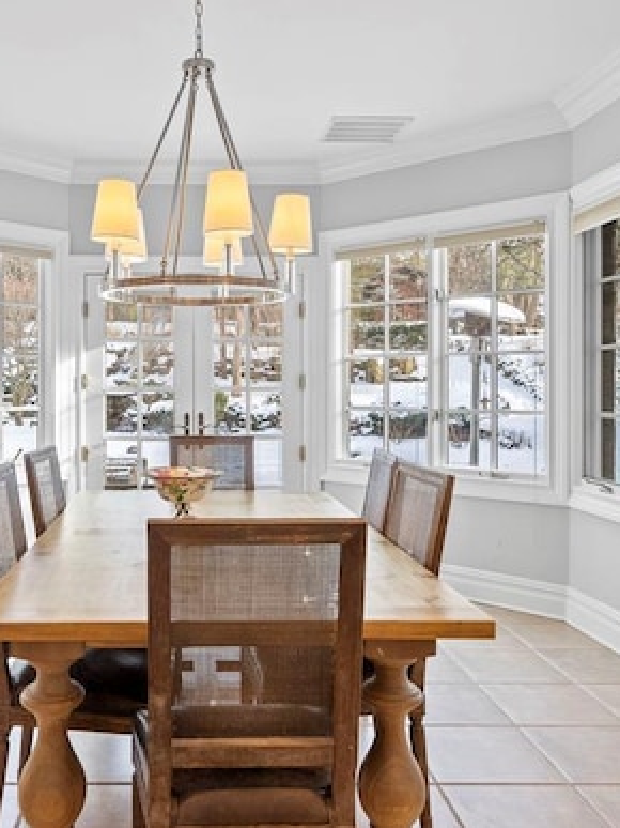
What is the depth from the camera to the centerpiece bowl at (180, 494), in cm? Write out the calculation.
Edges: (149, 475), (218, 475)
Actual size parallel to the image plane ≈ 22.0 cm
Apparent size = 218 - 149 = 69 px
Focal length ≈ 870 px
Distance from the camera = focal length × actual size / apparent size = 870 × 22.0 / 69 = 277.4 cm
